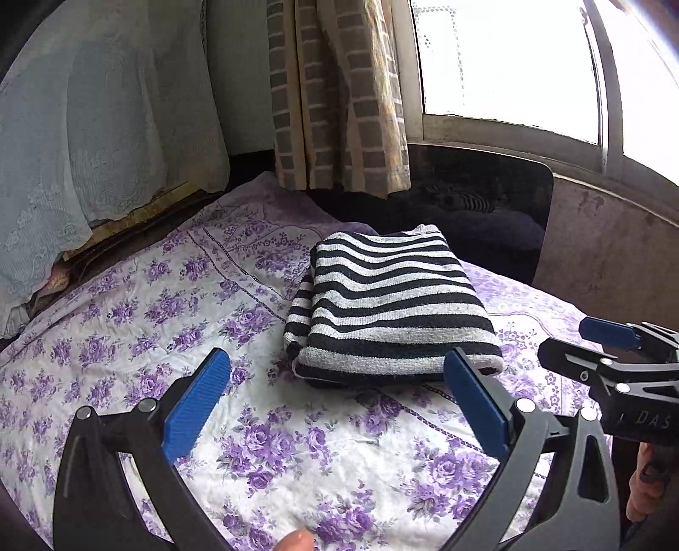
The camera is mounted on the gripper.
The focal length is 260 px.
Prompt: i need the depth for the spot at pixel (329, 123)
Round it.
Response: 42 cm

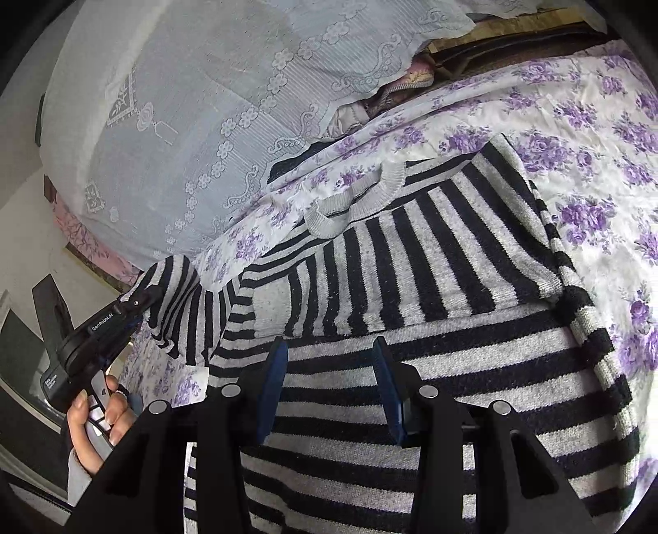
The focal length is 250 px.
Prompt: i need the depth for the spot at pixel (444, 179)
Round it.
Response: 23 cm

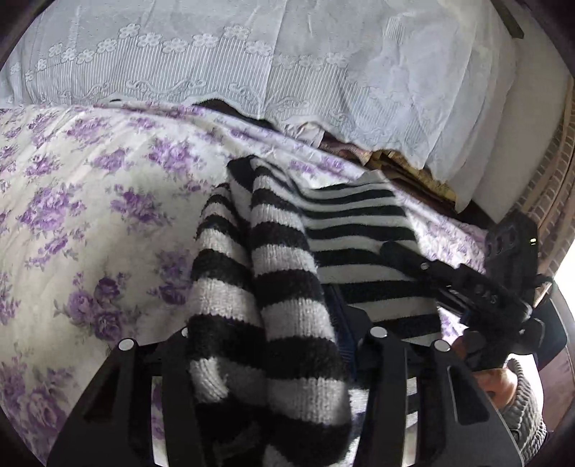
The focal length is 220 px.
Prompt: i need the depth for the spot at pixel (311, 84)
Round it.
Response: 39 cm

